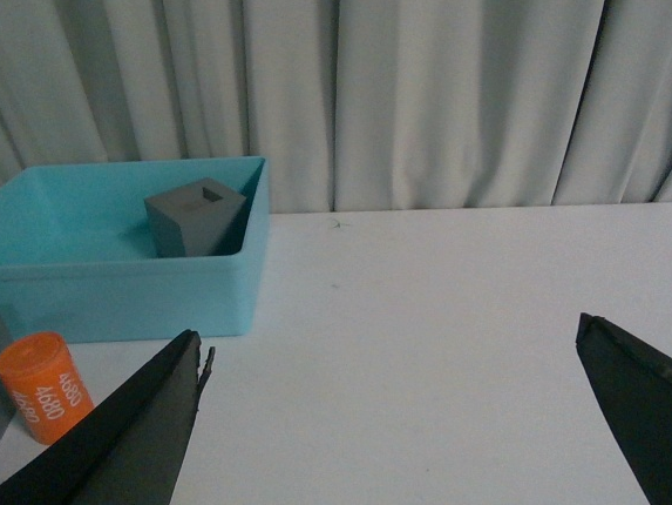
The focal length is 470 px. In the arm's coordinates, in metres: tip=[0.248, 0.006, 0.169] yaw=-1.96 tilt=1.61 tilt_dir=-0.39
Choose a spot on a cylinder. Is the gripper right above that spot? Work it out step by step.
Cylinder: at (39, 388)
Where the gripper would land: below the picture
Offset right in the picture ≈ -0.238 m
Offset up in the picture ≈ 0.179 m
Picture right, in the arm's axes = (cos(yaw), sin(yaw)) = (cos(-1.96), sin(-1.96)) = (-0.379, -0.925)
Picture up, in the arm's axes = (-sin(yaw), cos(yaw)) = (0.925, -0.379)
Move = offset right × picture right + offset up × picture up = -0.238 × (-0.379, -0.925) + 0.179 × (0.925, -0.379) = (0.256, 0.152) m
Target = tip + move = (0.248, 0.006) + (0.256, 0.152) = (0.504, 0.158) m
Length of the move = √(0.256² + 0.152²) = 0.298 m
Lined up (within 0.02 m)? 0.298 ≥ 0.02, so no
